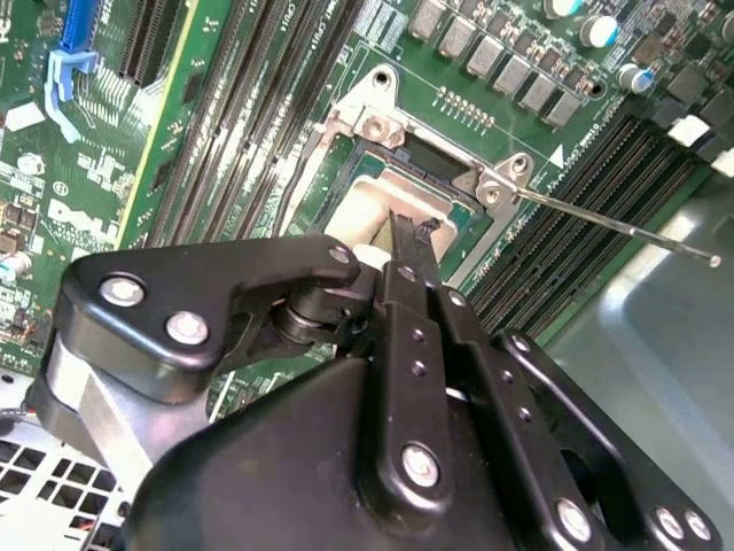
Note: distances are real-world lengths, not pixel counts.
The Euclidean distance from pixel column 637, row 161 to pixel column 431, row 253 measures 79 millimetres.
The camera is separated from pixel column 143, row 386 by 66 millimetres.
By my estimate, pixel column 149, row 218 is 155 millimetres from the camera.
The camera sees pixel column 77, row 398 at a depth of 72 millimetres.
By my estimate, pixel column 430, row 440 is 67 millimetres from the camera.
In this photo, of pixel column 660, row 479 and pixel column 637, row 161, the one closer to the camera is pixel column 660, row 479.
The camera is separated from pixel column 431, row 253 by 145 millimetres.
